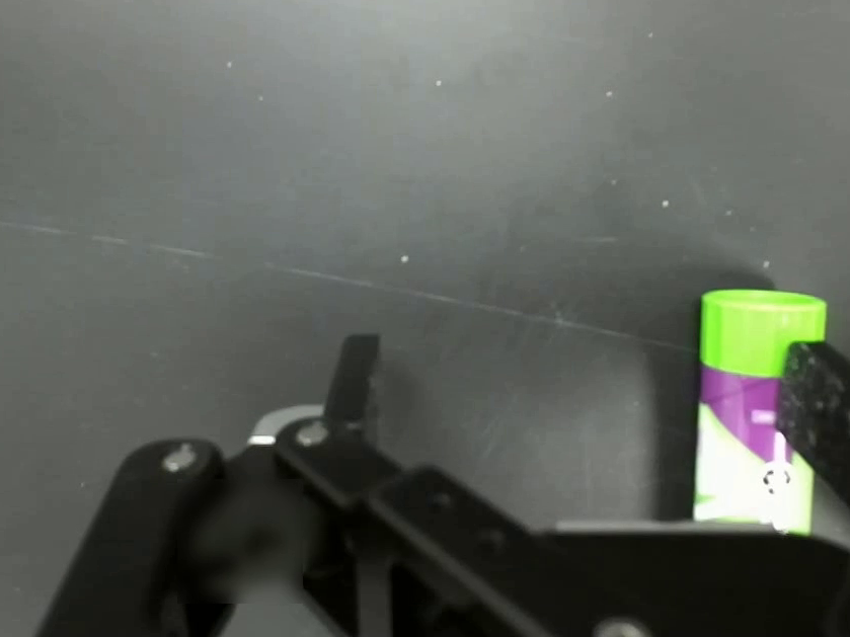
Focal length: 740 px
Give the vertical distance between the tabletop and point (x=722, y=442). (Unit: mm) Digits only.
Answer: 23
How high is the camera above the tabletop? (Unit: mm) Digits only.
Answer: 186
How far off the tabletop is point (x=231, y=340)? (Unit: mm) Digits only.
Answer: 0
